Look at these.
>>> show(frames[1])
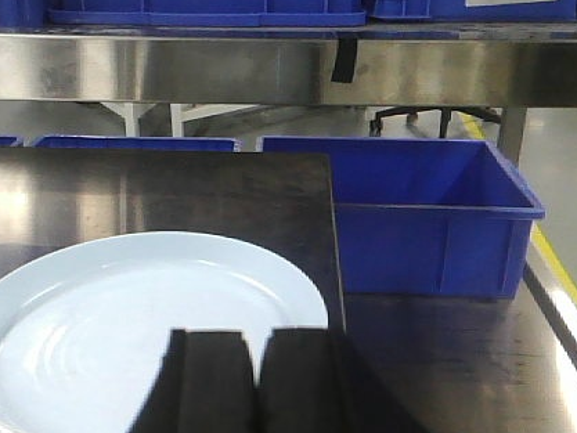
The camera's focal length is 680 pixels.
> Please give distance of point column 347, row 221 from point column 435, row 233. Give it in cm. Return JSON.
{"answer_cm": 14.1}
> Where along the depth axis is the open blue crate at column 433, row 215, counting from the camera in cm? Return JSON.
{"answer_cm": 111.1}
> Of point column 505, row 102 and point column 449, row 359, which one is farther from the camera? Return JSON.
{"answer": "point column 449, row 359"}
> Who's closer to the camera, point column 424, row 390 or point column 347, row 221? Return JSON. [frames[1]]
{"answer": "point column 424, row 390"}
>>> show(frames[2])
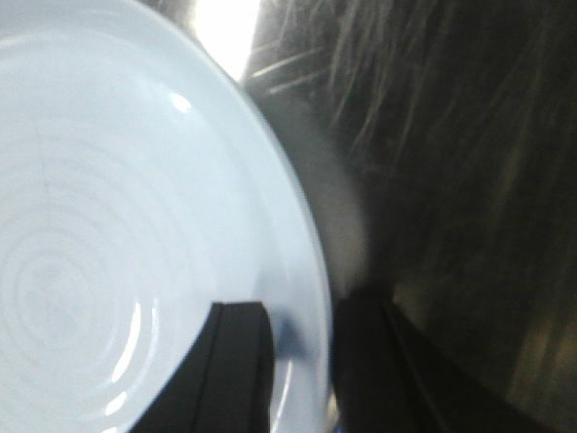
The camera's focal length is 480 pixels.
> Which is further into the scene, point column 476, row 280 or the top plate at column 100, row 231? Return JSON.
{"answer": "top plate at column 100, row 231"}
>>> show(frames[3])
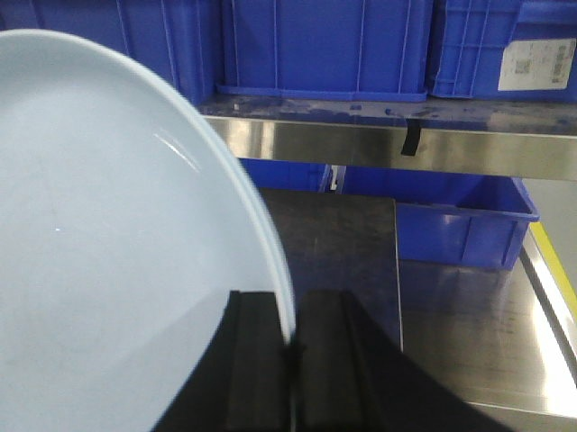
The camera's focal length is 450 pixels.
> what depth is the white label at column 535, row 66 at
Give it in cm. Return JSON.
{"answer_cm": 68.6}
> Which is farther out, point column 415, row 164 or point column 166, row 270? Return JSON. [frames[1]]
{"answer": "point column 415, row 164"}
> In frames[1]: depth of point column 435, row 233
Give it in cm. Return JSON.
{"answer_cm": 112.5}
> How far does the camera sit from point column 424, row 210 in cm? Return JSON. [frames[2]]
{"answer_cm": 11.6}
